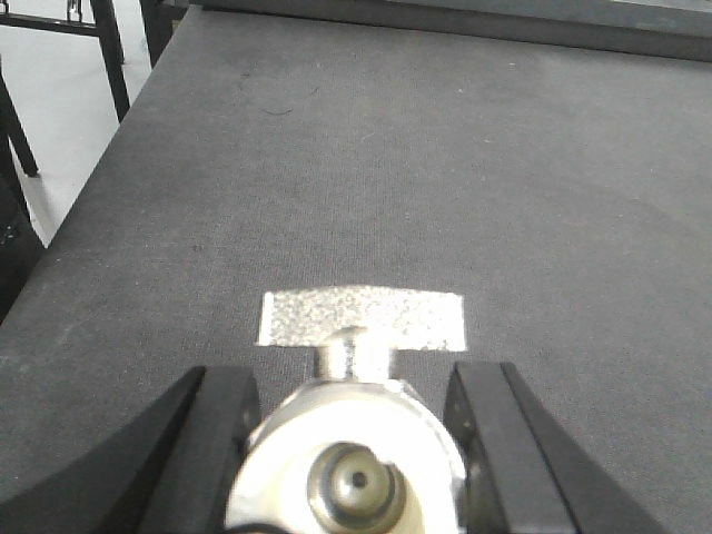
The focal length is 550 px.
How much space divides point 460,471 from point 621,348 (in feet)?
1.383

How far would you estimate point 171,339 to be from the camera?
42.4 centimetres

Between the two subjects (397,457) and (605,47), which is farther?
(605,47)

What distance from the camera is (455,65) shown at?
2.624 ft

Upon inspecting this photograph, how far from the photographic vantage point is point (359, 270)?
49.2 centimetres

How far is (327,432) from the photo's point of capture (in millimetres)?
99

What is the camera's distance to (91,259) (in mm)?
476

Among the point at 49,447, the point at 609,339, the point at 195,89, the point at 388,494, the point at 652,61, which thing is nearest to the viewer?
the point at 388,494

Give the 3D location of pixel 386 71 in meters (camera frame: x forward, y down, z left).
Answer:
(0.769, -0.239, -0.061)

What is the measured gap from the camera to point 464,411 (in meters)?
0.100

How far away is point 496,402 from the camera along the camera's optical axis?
9.9 cm

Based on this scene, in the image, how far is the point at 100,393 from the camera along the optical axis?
38.6 centimetres

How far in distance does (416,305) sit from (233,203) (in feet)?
1.426

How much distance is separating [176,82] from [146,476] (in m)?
0.688

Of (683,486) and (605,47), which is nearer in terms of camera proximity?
(683,486)

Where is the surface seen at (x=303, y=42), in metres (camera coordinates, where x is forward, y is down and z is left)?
(0.805, -0.292, 0.058)

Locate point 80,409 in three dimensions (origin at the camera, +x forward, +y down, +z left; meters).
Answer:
(0.376, 0.114, 0.178)

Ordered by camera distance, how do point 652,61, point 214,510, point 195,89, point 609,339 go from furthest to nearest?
point 652,61 → point 195,89 → point 609,339 → point 214,510

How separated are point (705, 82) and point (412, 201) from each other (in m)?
0.580

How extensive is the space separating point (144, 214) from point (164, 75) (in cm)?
27.1

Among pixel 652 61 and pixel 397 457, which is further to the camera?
pixel 652 61

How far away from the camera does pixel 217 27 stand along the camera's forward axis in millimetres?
823

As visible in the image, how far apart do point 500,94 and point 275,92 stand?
0.305 metres
